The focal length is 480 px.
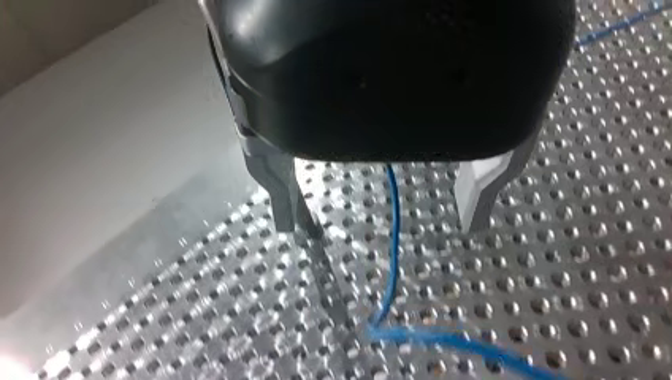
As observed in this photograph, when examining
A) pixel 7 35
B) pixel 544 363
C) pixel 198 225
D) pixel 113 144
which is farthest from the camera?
pixel 7 35

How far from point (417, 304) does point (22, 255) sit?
146.6 cm

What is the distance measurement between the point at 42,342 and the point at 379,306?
0.697 feet

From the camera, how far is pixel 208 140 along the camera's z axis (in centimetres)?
153.8

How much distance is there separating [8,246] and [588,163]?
159.8 centimetres

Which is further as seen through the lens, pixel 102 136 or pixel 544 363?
pixel 102 136

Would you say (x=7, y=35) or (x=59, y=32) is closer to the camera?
(x=7, y=35)

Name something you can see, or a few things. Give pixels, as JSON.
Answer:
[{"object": "thin blue cable", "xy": [395, 239]}]

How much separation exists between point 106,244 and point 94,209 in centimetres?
123.2

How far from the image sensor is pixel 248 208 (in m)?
0.339

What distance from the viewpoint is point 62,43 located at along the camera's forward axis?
2114 millimetres

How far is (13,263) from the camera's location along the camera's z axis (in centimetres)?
136.3

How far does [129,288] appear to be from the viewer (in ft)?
1.032

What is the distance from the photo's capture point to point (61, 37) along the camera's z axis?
2.092 meters

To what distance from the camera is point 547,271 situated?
0.857 feet

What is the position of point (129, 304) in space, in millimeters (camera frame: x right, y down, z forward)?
(-134, 63, 306)

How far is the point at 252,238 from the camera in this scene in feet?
1.051

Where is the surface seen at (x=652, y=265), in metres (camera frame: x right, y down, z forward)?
(0.162, 0.031, 0.251)
